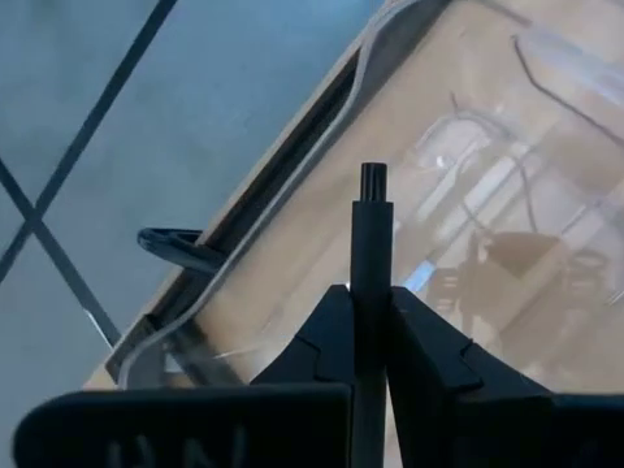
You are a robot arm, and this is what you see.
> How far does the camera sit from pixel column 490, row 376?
It's about 6.0 centimetres away.
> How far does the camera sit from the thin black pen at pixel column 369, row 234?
It's about 9.9 centimetres away.
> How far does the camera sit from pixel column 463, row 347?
It's about 7.0 centimetres away.
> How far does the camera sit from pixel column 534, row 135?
It's about 23.9 centimetres away.
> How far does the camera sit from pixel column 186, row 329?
It's about 32.4 centimetres away.
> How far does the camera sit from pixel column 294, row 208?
It's about 30.4 centimetres away.
